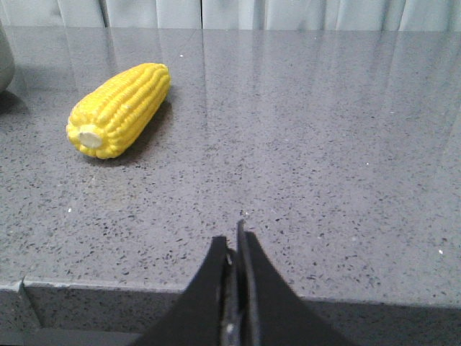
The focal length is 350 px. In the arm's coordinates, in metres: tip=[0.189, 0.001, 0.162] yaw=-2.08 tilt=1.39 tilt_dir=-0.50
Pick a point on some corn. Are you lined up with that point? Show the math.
Corn: pixel (109, 118)
Where the gripper would land, going straight down: below the image
Gap right in the image ≈ -0.093 m
Gap up in the image ≈ 0.163 m
Image right, in the arm's axes = (cos(yaw), sin(yaw)) = (cos(-2.08), sin(-2.08)) = (-0.487, -0.873)
Image up, in the arm's axes = (-sin(yaw), cos(yaw)) = (0.873, -0.487)
Move = gap right × image right + gap up × image up = -0.093 × (-0.487, -0.873) + 0.163 × (0.873, -0.487) = (0.188, 0.002) m
Goal = tip + move = (0.189, 0.001) + (0.188, 0.002) = (0.377, 0.003) m
Distance to move = √(0.188² + 0.002²) = 0.188 m
Lined up (within 0.02 m)? 0.188 ≥ 0.02, so no
